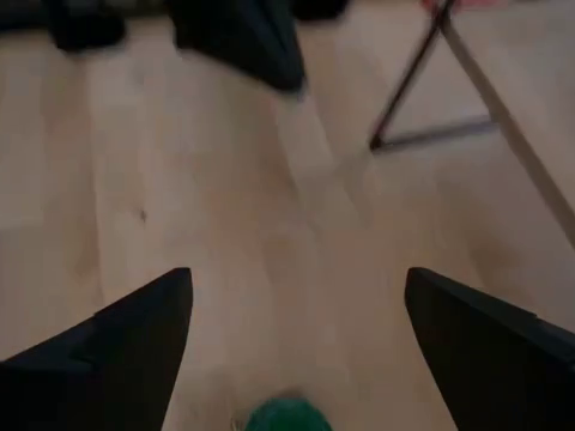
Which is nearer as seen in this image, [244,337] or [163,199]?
[244,337]

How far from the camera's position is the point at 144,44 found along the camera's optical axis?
16.26 inches

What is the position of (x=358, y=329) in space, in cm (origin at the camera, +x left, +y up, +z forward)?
(-5.5, -9.0, 31.0)

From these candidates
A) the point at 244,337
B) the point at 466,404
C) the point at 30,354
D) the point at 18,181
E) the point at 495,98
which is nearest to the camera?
the point at 30,354

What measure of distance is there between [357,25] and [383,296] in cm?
31.5

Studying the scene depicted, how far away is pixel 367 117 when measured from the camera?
400mm

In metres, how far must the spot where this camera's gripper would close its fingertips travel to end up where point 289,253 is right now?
0.22

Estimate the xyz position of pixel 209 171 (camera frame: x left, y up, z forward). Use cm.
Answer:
(7.2, 4.0, 35.4)

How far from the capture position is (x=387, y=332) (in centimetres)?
31.2

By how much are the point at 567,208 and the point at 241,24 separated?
185 mm

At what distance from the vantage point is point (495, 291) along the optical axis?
33.7 centimetres

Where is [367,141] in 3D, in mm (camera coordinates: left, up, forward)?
(-77, 72, 387)

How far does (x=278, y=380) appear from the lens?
28.7 centimetres

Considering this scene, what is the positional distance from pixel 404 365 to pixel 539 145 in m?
0.18

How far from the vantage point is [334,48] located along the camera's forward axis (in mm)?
437

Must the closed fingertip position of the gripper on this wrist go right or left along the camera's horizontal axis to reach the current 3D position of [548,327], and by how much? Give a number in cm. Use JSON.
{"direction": "right", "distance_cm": 4.4}

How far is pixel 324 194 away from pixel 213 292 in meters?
0.13

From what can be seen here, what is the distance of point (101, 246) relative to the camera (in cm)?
31.3

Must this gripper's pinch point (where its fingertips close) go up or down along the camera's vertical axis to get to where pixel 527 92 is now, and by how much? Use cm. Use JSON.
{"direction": "up", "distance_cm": 8.8}

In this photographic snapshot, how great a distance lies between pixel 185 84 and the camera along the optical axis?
395mm

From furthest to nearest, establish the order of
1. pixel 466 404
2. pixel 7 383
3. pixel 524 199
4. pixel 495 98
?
pixel 524 199
pixel 495 98
pixel 466 404
pixel 7 383

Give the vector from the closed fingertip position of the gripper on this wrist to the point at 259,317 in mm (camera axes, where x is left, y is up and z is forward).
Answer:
(26, -61, 195)

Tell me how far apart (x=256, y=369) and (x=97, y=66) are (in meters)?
0.34

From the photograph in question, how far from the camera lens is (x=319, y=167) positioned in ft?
1.21

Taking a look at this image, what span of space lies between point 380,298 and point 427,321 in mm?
233

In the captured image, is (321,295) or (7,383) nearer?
(7,383)

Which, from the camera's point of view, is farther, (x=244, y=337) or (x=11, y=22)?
(x=11, y=22)
